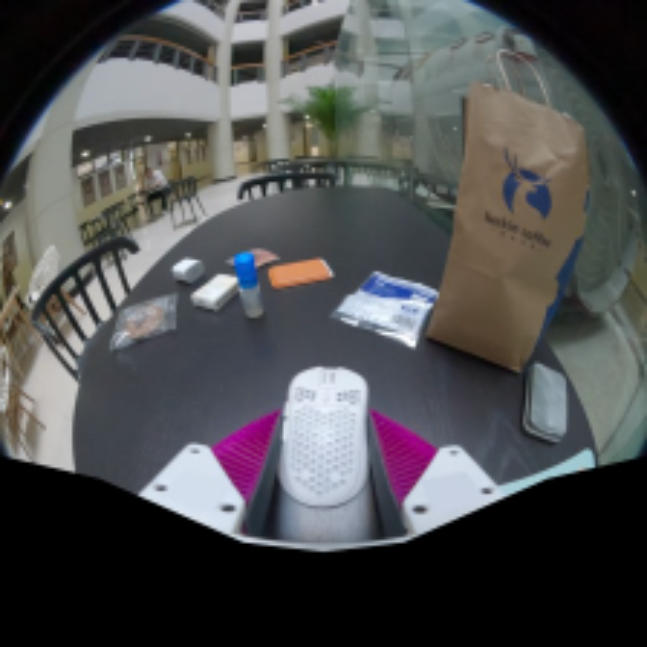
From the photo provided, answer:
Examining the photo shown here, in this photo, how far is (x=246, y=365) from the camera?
252 mm

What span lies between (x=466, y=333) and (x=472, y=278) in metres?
0.064

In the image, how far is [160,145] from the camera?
4185mm

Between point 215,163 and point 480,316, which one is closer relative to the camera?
point 480,316

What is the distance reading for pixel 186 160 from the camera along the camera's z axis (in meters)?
4.953

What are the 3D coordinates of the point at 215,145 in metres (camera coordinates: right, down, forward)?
(-2.854, -4.637, 4.925)

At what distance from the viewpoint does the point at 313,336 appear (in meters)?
0.285

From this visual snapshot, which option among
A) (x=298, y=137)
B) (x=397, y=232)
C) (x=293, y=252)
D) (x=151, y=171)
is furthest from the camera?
(x=298, y=137)

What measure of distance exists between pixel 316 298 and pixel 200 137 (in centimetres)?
781.9

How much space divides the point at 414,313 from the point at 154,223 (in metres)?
6.160

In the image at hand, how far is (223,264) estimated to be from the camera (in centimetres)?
44.6

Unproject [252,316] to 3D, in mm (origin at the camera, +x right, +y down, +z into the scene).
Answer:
(-90, -8, 312)

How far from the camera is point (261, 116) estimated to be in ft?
16.046

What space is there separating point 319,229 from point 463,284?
0.432 m

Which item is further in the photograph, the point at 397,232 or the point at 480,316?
the point at 397,232

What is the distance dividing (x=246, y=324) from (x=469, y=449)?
277 millimetres

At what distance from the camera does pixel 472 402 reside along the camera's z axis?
0.669ft

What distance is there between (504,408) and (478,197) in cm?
19.8

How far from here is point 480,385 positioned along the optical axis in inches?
8.59

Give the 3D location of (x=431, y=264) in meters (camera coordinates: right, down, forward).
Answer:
(0.197, -0.107, 0.424)

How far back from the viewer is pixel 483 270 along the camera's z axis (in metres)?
0.187

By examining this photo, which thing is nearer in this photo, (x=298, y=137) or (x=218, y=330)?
(x=218, y=330)

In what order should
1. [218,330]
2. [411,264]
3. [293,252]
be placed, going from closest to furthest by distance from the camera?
1. [218,330]
2. [411,264]
3. [293,252]
